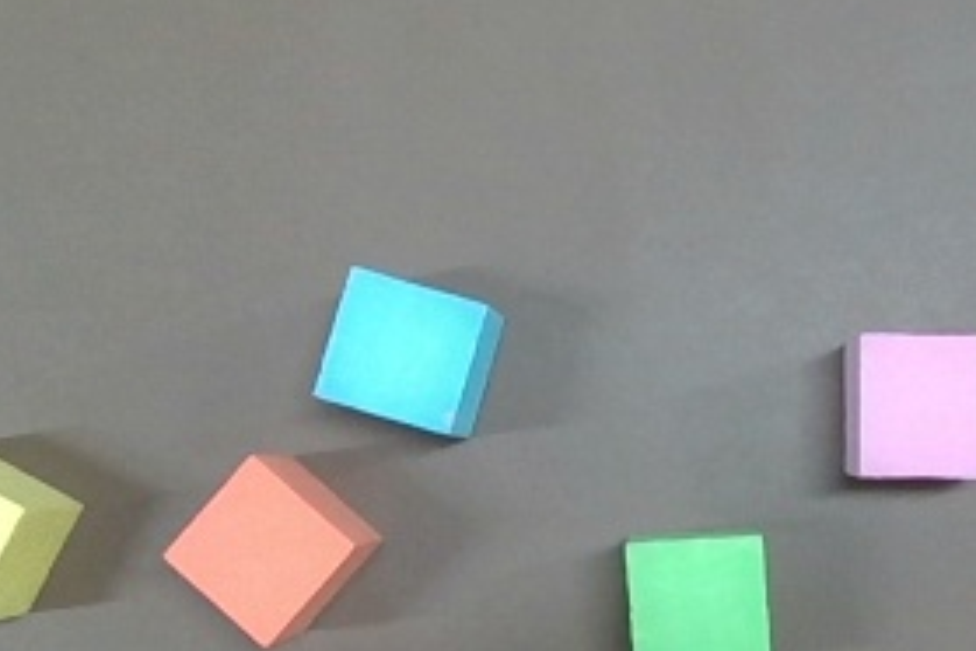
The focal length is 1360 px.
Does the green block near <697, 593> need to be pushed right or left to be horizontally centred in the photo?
left
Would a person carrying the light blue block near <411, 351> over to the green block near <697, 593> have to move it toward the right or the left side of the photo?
right
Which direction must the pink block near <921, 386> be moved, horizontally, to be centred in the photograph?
left
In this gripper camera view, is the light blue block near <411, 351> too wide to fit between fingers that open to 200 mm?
No
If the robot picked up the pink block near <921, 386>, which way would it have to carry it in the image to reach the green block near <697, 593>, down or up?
down
